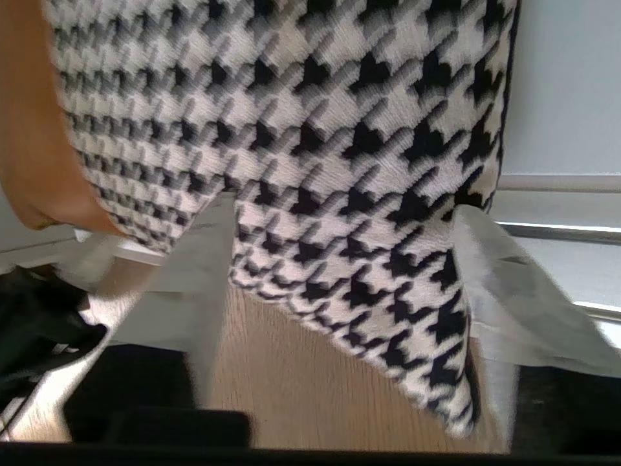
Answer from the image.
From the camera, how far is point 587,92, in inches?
approximately 7.7 in
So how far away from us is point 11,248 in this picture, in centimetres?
approximately 51.8 cm
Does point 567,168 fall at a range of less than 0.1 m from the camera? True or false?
false
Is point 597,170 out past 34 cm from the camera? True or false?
false
